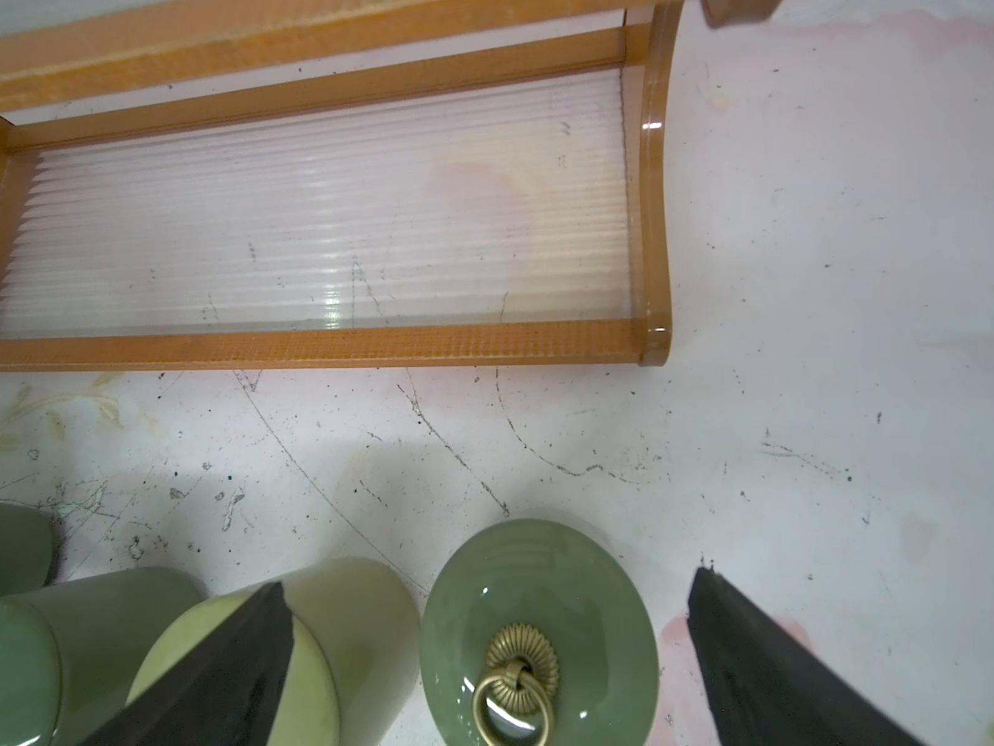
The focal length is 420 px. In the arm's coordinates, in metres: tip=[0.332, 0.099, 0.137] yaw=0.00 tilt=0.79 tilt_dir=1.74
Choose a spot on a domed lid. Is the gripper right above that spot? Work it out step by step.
Domed lid: at (527, 586)
Going straight down, the gripper lands at: (514, 571)
Gap right in the image ≈ 0.004 m
Gap up in the image ≈ -0.004 m
Image right, in the arm's axes = (cos(yaw), sin(yaw)) = (cos(0.00), sin(0.00)) = (1.000, 0.000)
Image up, in the arm's axes = (-sin(yaw), cos(yaw)) = (0.000, 1.000)
Move = gap right × image right + gap up × image up = 0.004 × (1.000, 0.000) + (-0.004) × (0.000, 1.000) = (0.004, -0.004) m
New position = tip + move = (0.332, 0.099) + (0.004, -0.004) = (0.336, 0.095) m
Distance to move = √(0.004² + (-0.004)²) = 0.006 m
Lined up (within 0.02 m)? 0.006 < 0.02, so yes
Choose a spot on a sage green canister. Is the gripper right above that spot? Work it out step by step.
Sage green canister: at (39, 656)
Going straight down, the gripper lands at: (514, 571)
Gap right in the image ≈ -0.188 m
Gap up in the image ≈ -0.034 m
Image right, in the arm's axes = (cos(yaw), sin(yaw)) = (cos(0.00), sin(0.00)) = (1.000, 0.000)
Image up, in the arm's axes = (-sin(yaw), cos(yaw)) = (0.000, 1.000)
Move = gap right × image right + gap up × image up = -0.188 × (1.000, 0.000) + (-0.034) × (0.000, 1.000) = (-0.188, -0.034) m
New position = tip + move = (0.332, 0.099) + (-0.188, -0.034) = (0.144, 0.065) m
Distance to move = √((-0.188)² + (-0.034)²) = 0.191 m
Lined up (within 0.02 m)? 0.191 ≥ 0.02, so no
